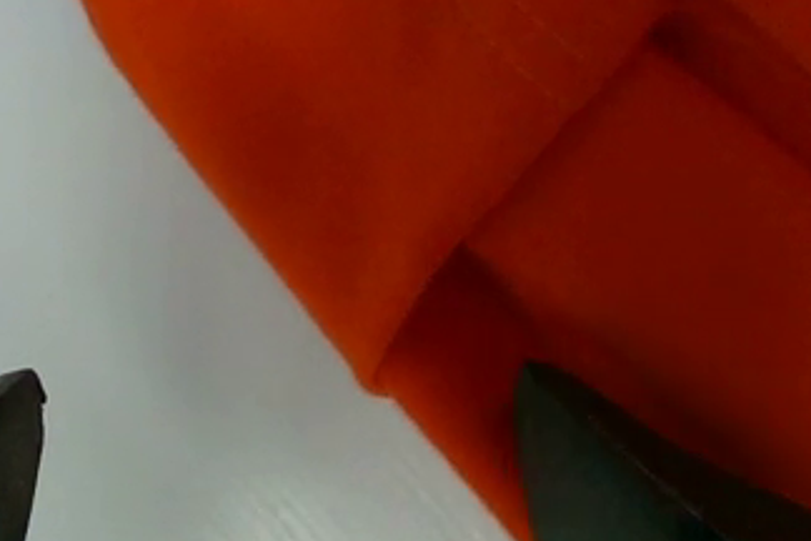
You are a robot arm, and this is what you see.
Where's the orange cloth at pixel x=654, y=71 relative to the claw, left or right? Answer: right
What's the along-axis gap between the gripper tips and the orange cloth? Answer: ~2.3 cm
